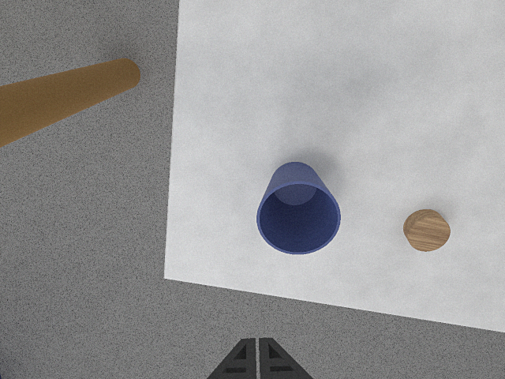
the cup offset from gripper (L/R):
2 inches to the right
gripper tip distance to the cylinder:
16 inches
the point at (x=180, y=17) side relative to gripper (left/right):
left
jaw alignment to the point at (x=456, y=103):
9 inches to the right, 1 inch up
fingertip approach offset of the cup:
13 inches
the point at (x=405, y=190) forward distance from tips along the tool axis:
13 inches
